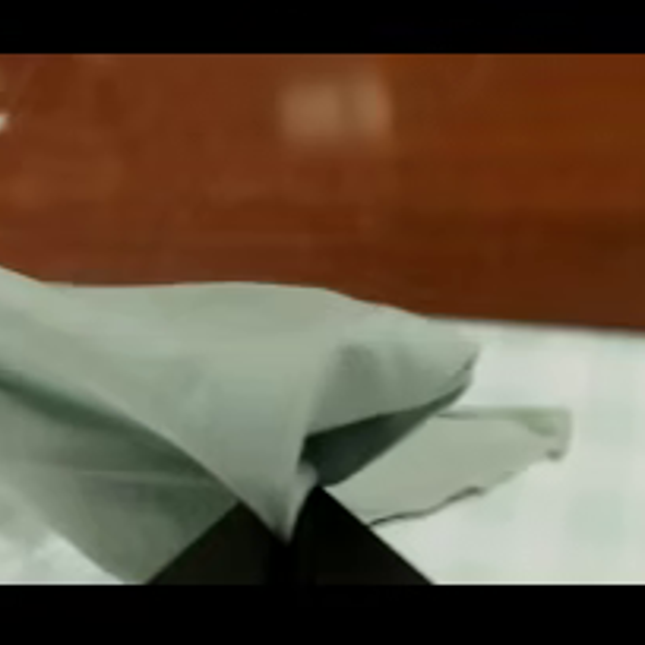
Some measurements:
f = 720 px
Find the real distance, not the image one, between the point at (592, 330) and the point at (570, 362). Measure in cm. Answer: roughly 3.6 cm
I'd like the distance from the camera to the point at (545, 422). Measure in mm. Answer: I'd say 602 mm.
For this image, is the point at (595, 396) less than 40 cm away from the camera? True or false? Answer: false
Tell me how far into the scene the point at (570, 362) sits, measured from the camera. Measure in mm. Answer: About 622 mm.
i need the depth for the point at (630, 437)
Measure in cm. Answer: 58.3 cm.
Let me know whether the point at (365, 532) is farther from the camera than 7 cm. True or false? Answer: true
